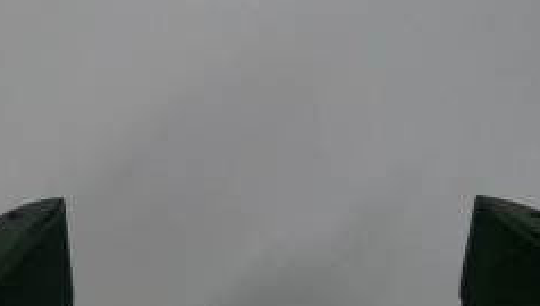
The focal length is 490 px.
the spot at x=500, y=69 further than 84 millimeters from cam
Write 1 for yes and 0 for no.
1
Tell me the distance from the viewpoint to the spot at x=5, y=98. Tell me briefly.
196 millimeters from the camera.
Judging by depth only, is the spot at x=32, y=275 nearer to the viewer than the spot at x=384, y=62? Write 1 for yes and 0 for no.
1
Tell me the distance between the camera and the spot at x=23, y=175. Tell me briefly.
176 millimeters from the camera.
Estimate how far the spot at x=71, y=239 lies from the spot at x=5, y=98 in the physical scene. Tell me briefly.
Around 77 millimeters, point to point.
